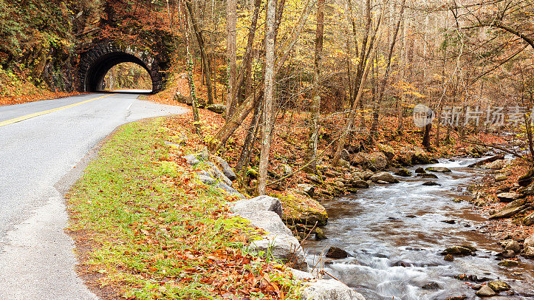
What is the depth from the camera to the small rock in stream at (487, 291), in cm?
661.7
